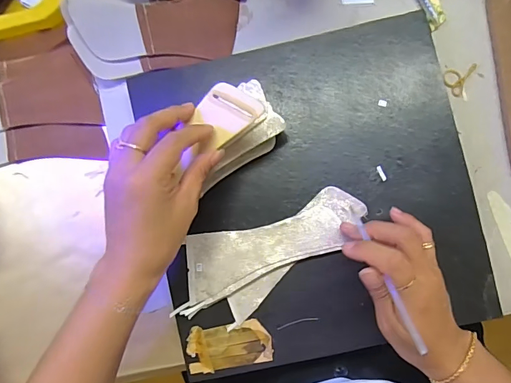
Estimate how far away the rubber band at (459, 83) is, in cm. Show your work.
Opposite edges: (477, 64), (451, 94)
Real span ≈ 4.0 cm
Span in pixels = √((477 − 451)² + (94 − 64)²) = 40 px
Focal length ≈ 390 px
Distance from the camera = focal length × real span ÷ span in pixels = 390 × 4.0 ÷ 40 = 39.0 cm
